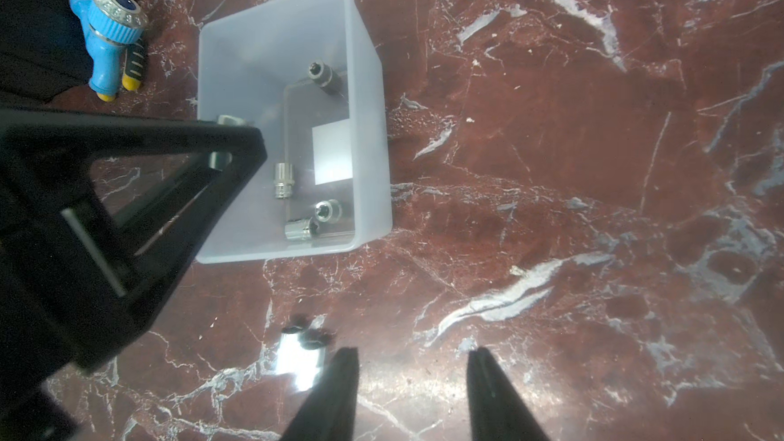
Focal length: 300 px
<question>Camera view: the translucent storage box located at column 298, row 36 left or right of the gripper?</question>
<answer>left</answer>
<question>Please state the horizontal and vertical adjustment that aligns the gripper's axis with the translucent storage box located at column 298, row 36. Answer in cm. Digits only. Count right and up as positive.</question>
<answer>(-8.0, 8.4)</answer>
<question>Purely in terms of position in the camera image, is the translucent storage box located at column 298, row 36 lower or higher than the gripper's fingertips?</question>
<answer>higher</answer>
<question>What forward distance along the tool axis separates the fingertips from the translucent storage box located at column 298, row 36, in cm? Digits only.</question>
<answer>17.0</answer>
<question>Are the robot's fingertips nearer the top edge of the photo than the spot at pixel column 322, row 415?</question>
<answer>yes</answer>
